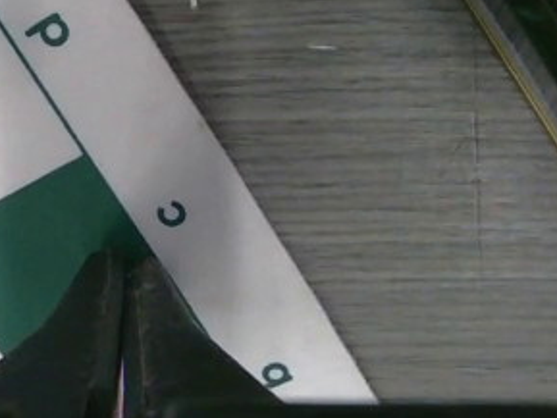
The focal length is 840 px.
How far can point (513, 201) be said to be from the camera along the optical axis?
147 millimetres

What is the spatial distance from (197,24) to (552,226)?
0.07 meters

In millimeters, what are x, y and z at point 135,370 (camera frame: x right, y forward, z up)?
(-17, 96, -19)

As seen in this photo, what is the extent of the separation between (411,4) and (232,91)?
3.1 cm

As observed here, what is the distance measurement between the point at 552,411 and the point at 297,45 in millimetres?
103

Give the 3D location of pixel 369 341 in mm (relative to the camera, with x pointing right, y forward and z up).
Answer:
(16, 157, -24)

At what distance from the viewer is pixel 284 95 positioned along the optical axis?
0.14 m

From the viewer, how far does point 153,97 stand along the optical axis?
135 millimetres

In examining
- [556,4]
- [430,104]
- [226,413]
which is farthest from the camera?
[430,104]

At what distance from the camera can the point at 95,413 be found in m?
0.08

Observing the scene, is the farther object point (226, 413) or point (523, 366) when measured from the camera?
point (523, 366)

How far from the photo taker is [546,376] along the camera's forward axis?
0.528ft

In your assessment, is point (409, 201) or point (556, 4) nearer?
point (556, 4)

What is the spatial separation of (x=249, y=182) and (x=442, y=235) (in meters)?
0.03

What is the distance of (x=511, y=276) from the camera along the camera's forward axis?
0.15 m

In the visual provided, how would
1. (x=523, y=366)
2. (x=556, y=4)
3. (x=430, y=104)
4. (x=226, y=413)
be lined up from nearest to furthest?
(x=226, y=413)
(x=556, y=4)
(x=430, y=104)
(x=523, y=366)

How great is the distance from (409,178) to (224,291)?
37mm

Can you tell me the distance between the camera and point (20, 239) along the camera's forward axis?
14.4cm

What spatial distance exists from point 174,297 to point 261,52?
0.138 ft

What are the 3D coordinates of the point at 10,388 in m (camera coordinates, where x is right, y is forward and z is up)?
(-0.028, 0.085, -0.019)

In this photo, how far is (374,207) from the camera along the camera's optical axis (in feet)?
0.48

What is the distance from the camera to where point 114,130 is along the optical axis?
0.449 feet
